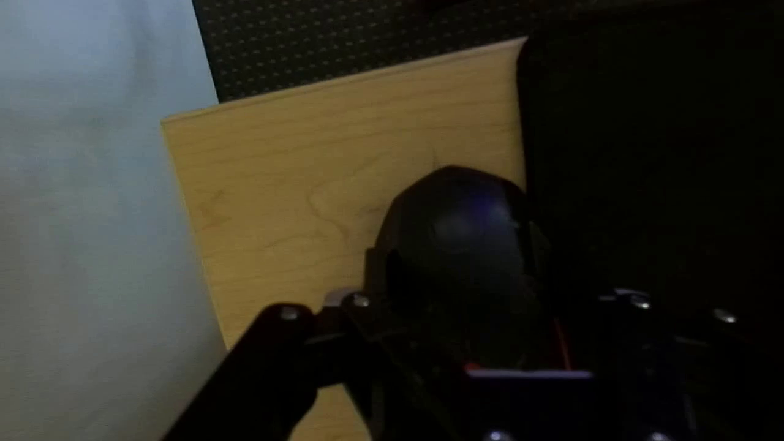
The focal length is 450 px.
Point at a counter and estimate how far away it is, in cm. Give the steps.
Pixel: (275, 177)
Edge pixels: (195, 233), (520, 139)
Size in pixels = sqrt((520 - 195)^2 + (233 - 139)^2) = 338 px
Real size ≈ 13.7 cm
Depth = focal length * real size / size in pixels = 450 * 13.7 / 338 = 18.2 cm
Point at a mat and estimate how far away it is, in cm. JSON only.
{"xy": [644, 154], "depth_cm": 15.7}
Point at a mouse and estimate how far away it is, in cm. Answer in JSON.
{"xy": [459, 239], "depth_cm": 14.5}
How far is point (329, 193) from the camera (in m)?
0.18
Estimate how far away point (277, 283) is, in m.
0.19
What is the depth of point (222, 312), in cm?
19.9
